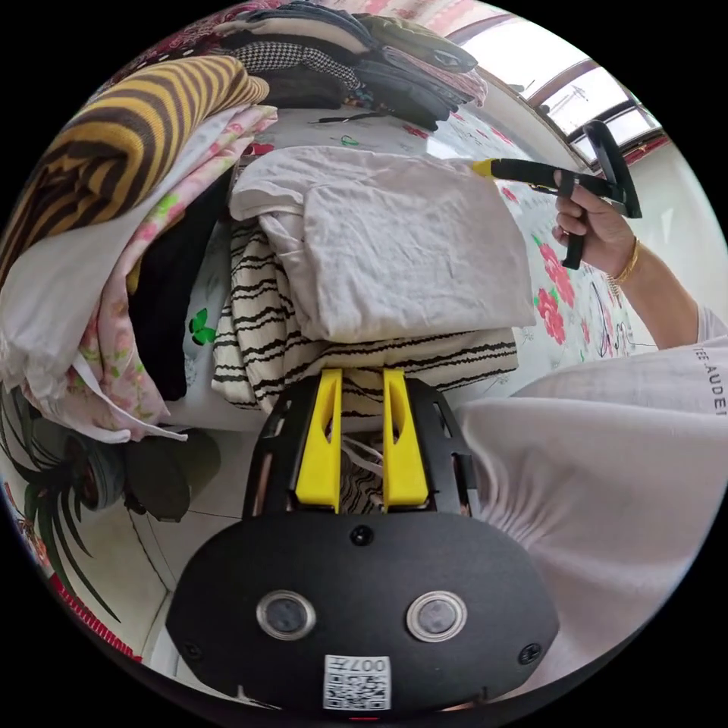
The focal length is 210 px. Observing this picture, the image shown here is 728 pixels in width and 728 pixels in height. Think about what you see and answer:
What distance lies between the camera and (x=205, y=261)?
164mm

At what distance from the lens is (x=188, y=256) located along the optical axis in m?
0.11

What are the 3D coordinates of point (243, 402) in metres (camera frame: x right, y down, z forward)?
(-0.091, 0.023, 0.144)

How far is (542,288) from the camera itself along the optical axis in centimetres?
36.3

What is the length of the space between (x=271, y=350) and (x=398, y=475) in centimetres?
12.9

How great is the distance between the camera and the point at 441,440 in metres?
0.08

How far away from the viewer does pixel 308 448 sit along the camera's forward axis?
7.5 cm

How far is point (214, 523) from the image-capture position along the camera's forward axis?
75.2 cm

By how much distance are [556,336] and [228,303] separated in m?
0.57

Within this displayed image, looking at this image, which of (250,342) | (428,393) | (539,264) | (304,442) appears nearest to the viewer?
(304,442)

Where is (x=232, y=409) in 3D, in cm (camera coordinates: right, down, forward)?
(-11.9, 3.3, 16.7)

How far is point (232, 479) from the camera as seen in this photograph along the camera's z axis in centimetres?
81.3

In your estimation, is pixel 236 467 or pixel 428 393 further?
pixel 236 467

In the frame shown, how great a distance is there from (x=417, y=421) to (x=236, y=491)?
1106mm

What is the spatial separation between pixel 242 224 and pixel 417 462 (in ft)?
0.81

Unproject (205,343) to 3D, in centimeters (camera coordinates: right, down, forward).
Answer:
(-14.3, -2.5, 15.8)

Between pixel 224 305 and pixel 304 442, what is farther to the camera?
pixel 224 305

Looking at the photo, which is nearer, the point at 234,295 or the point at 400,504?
the point at 400,504

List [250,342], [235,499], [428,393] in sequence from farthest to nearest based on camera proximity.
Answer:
1. [235,499]
2. [250,342]
3. [428,393]

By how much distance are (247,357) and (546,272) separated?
642 millimetres

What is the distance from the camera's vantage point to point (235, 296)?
15.1cm

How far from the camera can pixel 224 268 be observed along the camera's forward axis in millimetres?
169

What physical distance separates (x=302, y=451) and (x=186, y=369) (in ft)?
0.53
